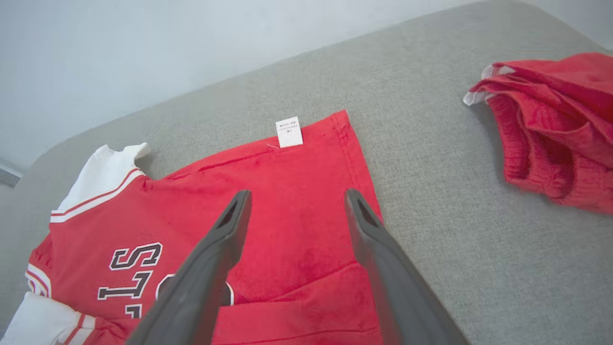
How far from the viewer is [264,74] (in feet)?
1.284

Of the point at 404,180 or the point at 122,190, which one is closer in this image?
the point at 404,180

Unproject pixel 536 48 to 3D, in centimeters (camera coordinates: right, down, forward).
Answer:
(27.6, -14.7, 27.0)

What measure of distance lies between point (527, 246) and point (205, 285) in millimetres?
215

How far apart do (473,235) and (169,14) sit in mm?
617

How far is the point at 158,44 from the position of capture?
0.512 m

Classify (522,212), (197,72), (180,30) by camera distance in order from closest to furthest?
1. (522,212)
2. (180,30)
3. (197,72)

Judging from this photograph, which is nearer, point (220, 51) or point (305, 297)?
point (305, 297)

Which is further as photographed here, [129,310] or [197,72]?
[197,72]

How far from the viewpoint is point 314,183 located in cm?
22.9

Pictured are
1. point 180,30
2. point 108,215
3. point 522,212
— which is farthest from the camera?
point 180,30

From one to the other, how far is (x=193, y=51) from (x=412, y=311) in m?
0.627

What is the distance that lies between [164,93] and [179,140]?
0.368 meters

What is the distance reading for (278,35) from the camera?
51.5 centimetres

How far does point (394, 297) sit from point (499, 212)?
0.569ft

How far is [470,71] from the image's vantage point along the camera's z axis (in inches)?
10.45

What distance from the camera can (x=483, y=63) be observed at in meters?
0.268

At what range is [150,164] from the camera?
326 mm

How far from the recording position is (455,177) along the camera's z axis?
0.202 metres

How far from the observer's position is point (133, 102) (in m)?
0.630

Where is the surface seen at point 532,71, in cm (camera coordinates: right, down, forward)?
(16.5, -7.2, 16.5)

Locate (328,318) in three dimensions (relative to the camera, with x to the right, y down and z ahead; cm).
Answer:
(1.6, 10.8, 17.1)

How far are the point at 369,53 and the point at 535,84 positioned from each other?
0.217 meters
